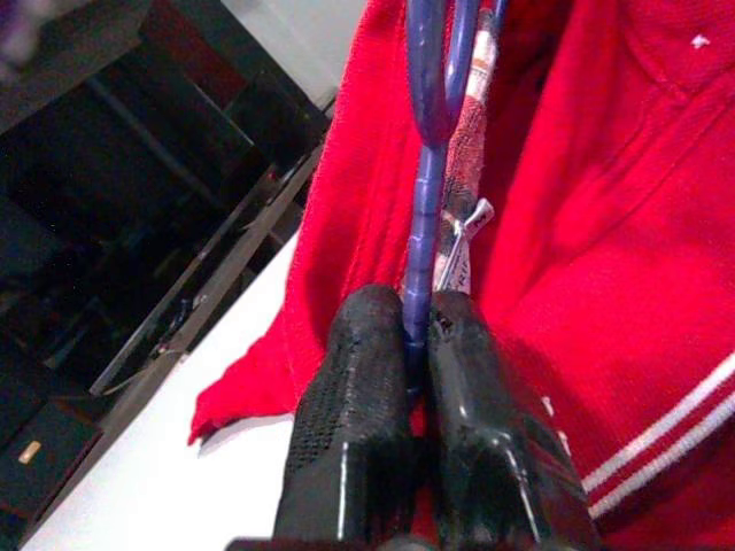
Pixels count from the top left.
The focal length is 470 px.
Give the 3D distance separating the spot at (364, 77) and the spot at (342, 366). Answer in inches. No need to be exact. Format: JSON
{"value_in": 3}

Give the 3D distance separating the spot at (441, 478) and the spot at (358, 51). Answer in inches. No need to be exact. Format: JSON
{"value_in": 4}

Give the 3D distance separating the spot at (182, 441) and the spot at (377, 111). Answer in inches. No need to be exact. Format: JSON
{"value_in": 18}

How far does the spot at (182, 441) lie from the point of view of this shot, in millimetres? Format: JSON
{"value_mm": 482}

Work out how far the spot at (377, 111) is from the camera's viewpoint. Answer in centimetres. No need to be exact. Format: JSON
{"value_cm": 12}

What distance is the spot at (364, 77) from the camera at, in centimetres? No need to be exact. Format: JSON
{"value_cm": 12}

